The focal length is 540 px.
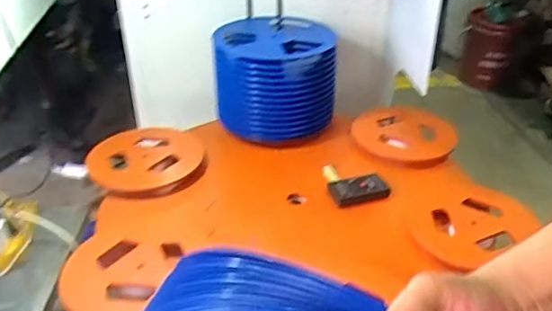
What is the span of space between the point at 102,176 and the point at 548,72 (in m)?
2.136

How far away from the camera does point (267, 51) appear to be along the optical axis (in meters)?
1.310

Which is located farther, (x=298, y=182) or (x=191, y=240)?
(x=298, y=182)

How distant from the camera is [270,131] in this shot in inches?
53.80

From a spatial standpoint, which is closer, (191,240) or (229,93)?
(191,240)

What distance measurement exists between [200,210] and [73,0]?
1024 mm

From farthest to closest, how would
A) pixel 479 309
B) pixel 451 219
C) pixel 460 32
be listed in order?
1. pixel 460 32
2. pixel 451 219
3. pixel 479 309

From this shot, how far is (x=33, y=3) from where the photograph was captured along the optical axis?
5.997 ft

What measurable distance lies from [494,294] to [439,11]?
107.4cm

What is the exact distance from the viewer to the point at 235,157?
54.00 inches

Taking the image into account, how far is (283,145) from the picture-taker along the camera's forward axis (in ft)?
4.533

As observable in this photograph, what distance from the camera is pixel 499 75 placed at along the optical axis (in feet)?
8.909

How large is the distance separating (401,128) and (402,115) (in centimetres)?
6.6

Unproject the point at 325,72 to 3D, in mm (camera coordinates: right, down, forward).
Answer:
(125, -209, 1344)

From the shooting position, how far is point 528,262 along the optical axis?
336mm

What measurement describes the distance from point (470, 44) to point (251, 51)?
1.769 m

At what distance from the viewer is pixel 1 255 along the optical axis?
1128mm

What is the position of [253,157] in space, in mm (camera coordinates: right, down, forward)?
(-58, 6, 1364)

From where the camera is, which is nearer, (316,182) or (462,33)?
(316,182)

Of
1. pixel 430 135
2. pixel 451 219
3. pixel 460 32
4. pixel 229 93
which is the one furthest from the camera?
pixel 460 32

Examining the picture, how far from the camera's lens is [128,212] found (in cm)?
119.5

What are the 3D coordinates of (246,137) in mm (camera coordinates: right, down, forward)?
(-73, -47, 1360)

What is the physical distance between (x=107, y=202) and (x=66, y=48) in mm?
1185
